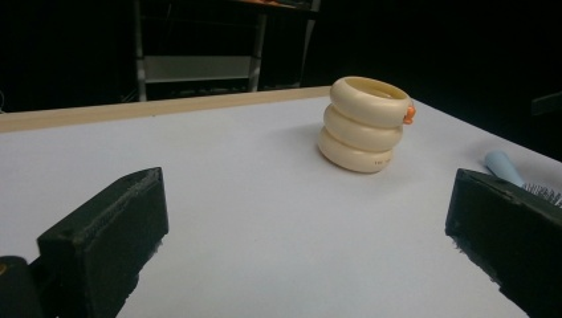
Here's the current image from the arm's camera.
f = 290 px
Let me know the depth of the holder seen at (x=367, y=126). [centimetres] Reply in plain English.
The holder seen at (x=367, y=126) sits about 33.3 centimeters away.

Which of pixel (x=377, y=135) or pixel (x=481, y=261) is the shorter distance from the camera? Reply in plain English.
Pretty sure it's pixel (x=481, y=261).

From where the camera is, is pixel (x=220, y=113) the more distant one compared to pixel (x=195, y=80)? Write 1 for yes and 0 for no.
0

